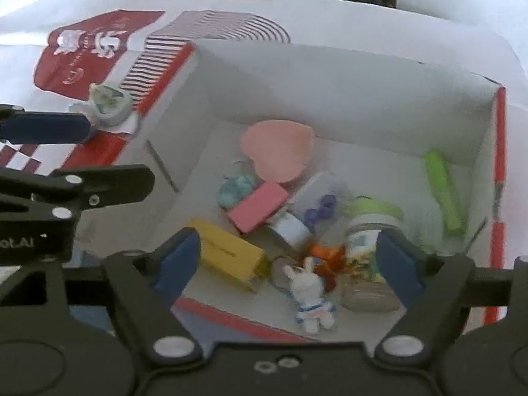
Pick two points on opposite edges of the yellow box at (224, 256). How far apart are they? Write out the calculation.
Actual span ~ 3.3 cm
Endpoints: (216, 272), (236, 235)
Span in pixels = sqrt((236 - 216)**2 + (272 - 235)**2) = 42 px
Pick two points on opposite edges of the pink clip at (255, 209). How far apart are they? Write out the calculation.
Actual span ~ 5.1 cm
Endpoints: (235, 226), (282, 187)
Span in pixels = sqrt((282 - 235)**2 + (226 - 187)**2) = 61 px
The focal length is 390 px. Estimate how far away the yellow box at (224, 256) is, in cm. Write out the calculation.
Distance from the camera = focal length * actual span / span in pixels = 390 * 3.3 / 42 = 30.6 cm
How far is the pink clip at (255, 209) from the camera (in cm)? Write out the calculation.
Distance from the camera = focal length * actual span / span in pixels = 390 * 5.1 / 61 = 32.6 cm
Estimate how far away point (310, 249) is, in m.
0.297
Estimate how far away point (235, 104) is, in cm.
38.8
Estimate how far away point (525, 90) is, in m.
0.394
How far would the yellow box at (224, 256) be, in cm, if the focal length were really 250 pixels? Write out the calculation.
Distance from the camera = focal length * actual span / span in pixels = 250 * 3.3 / 42 = 19.6 cm
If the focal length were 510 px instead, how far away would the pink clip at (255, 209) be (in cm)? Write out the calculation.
Distance from the camera = focal length * actual span / span in pixels = 510 * 5.1 / 61 = 42.6 cm
